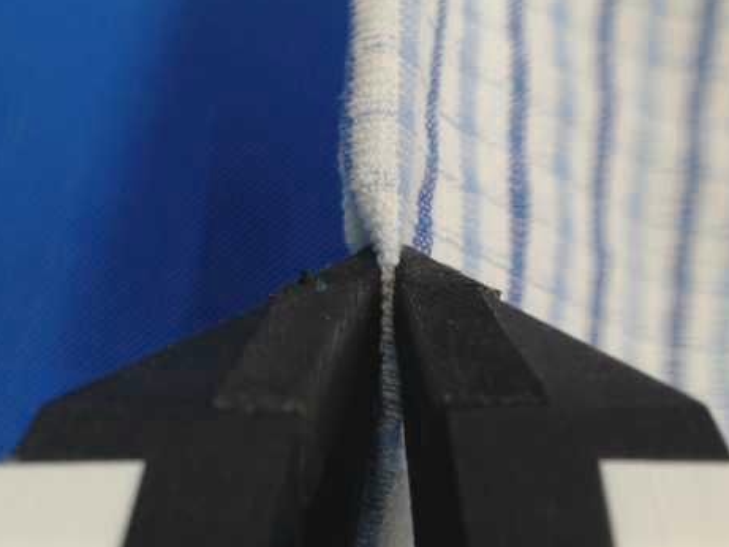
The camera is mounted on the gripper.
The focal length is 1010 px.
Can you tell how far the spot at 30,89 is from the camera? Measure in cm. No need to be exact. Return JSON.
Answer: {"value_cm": 23}
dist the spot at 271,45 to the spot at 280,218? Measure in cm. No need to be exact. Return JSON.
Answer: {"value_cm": 4}
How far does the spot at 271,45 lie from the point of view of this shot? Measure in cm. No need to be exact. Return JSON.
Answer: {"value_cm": 24}
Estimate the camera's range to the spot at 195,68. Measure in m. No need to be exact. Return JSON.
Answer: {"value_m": 0.23}
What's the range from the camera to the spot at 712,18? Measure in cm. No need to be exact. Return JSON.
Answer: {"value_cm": 24}
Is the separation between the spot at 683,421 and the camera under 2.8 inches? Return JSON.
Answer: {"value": false}
